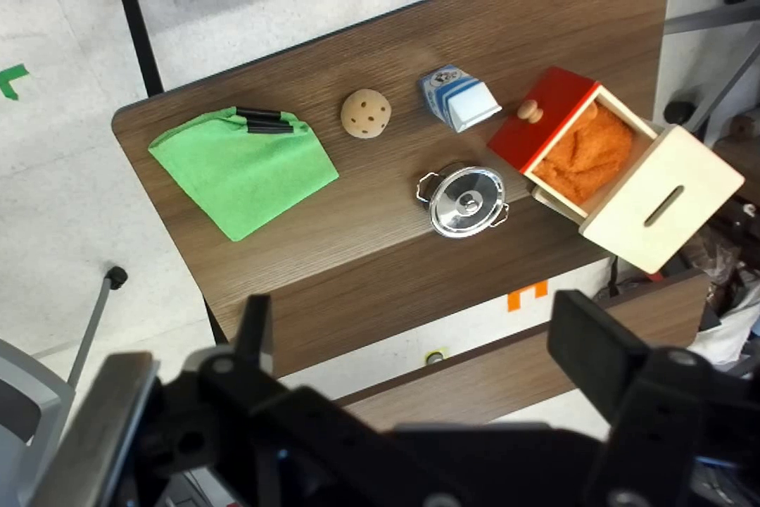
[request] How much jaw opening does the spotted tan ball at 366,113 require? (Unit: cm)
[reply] About 5.0cm across.
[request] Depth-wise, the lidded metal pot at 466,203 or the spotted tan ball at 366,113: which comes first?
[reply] The nearer one is the spotted tan ball.
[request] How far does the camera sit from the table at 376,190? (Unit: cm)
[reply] 62.9cm or so.
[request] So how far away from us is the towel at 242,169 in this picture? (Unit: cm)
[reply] It's 57.4cm away.
